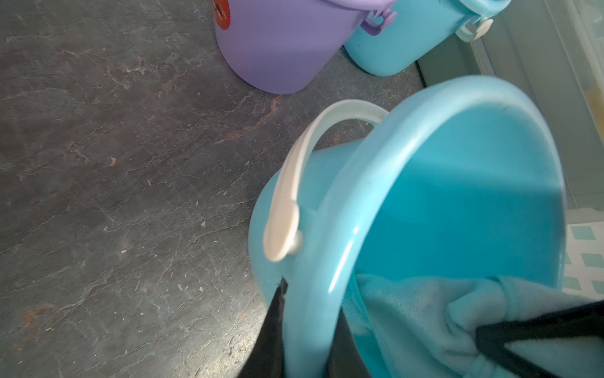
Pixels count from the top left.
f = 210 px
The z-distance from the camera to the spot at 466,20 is 0.279 m.
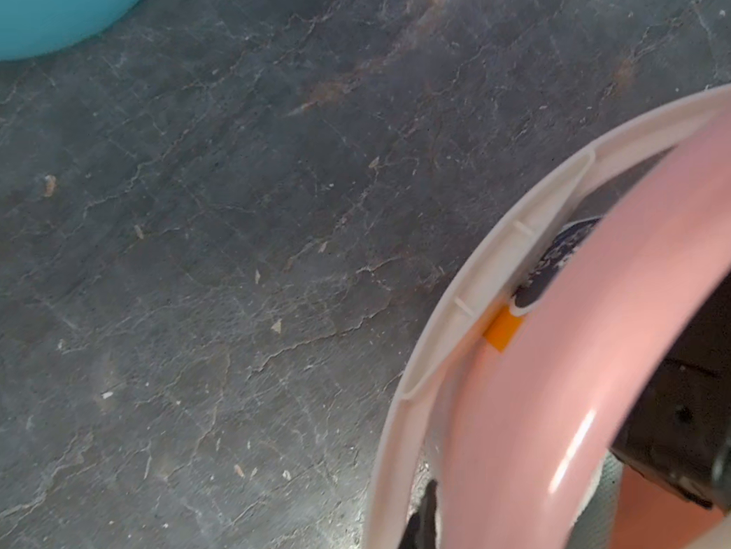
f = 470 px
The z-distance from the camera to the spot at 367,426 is 0.241 m.
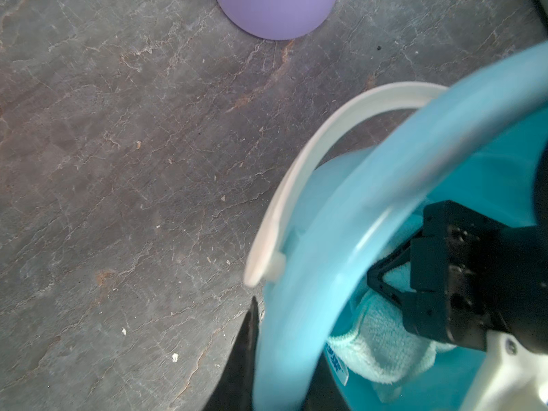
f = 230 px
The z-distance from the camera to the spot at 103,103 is 0.262 m.
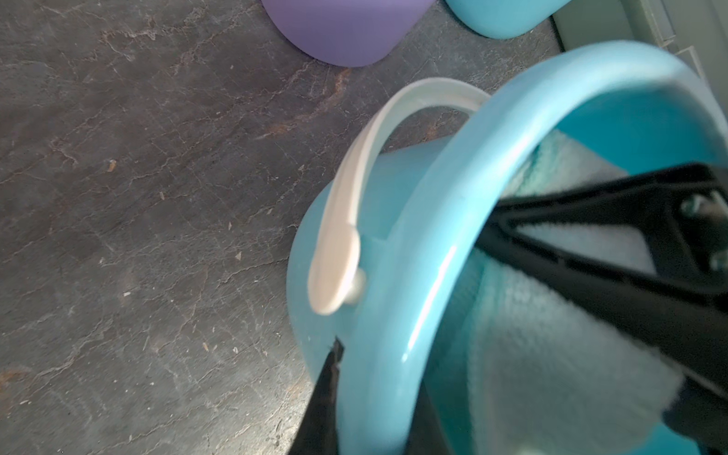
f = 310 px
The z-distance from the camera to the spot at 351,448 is 0.064 m.
